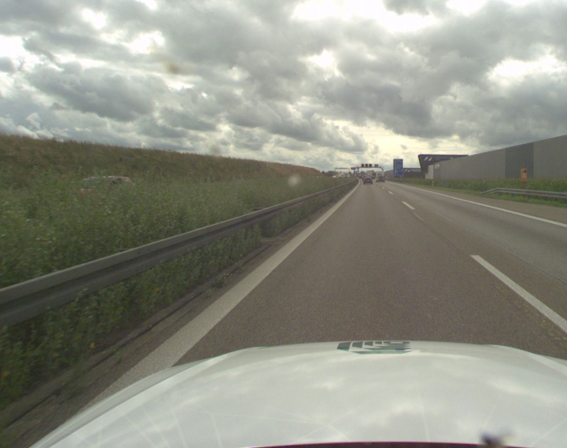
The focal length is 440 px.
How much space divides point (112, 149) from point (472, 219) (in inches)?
1791

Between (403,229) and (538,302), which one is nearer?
(538,302)

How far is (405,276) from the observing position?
6.59m

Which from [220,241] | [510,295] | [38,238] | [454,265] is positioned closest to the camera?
[38,238]

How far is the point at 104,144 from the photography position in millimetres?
51005

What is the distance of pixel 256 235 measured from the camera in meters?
10.2

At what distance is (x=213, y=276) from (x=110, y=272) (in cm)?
255

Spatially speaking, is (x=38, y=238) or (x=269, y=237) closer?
(x=38, y=238)

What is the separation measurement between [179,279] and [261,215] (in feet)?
16.1

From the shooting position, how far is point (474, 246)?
8.86m

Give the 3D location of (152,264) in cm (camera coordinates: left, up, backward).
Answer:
(148, -45, -576)

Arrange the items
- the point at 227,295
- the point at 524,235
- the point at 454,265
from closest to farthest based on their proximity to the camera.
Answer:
1. the point at 227,295
2. the point at 454,265
3. the point at 524,235

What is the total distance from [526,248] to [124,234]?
7348 mm

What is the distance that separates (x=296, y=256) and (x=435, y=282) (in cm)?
326

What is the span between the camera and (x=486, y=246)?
29.1 ft

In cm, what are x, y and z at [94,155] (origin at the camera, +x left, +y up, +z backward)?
(1757, 672, -4661)

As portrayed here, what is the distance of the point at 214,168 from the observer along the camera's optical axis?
246 ft

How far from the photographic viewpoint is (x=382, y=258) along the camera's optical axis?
8.12 meters

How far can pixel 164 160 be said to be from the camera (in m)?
60.3

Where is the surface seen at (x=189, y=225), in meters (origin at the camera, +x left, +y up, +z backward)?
(1.28, 0.01, -6.89)

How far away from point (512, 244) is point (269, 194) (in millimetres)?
6464

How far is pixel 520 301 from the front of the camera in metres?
4.99
